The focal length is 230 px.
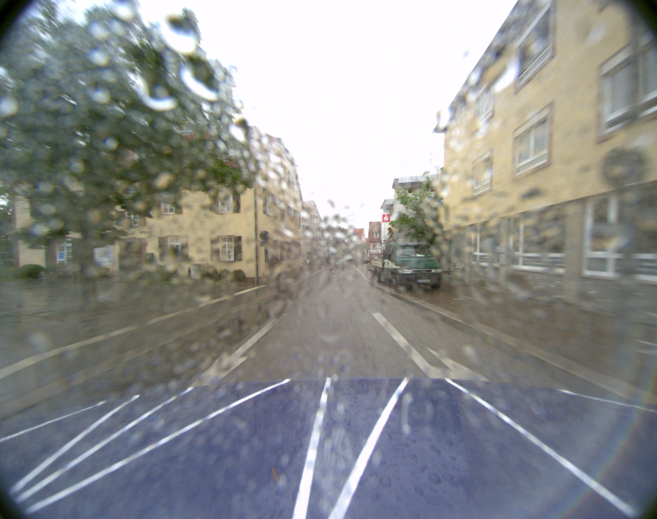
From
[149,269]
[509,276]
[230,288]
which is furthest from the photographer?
[149,269]

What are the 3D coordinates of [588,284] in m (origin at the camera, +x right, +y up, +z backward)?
(6.94, -0.60, -6.19)

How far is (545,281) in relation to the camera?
24.9ft

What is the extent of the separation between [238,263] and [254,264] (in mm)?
1040

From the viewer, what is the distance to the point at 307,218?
5663cm

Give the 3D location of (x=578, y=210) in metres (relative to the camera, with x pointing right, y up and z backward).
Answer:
(6.94, 1.44, -6.43)

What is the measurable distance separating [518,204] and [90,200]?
43.9 ft

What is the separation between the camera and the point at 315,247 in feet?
173

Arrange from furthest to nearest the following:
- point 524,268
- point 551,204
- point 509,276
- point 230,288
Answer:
point 230,288 → point 509,276 → point 524,268 → point 551,204

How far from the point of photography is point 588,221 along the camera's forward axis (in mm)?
6251

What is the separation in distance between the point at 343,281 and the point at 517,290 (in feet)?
30.2

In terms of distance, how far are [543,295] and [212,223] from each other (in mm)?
16009

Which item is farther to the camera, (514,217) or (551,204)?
(514,217)

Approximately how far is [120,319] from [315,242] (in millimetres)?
54780

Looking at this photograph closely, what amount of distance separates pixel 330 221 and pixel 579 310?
5426cm

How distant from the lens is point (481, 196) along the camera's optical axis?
11087 millimetres

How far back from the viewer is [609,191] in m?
2.90

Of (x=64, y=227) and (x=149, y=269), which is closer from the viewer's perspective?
(x=64, y=227)

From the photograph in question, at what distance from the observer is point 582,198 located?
6252 millimetres

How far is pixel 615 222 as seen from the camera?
37.0ft

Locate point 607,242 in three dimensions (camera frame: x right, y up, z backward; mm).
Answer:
(13927, 983, -11564)

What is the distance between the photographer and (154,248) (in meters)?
14.5

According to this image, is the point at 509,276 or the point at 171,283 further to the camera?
the point at 171,283
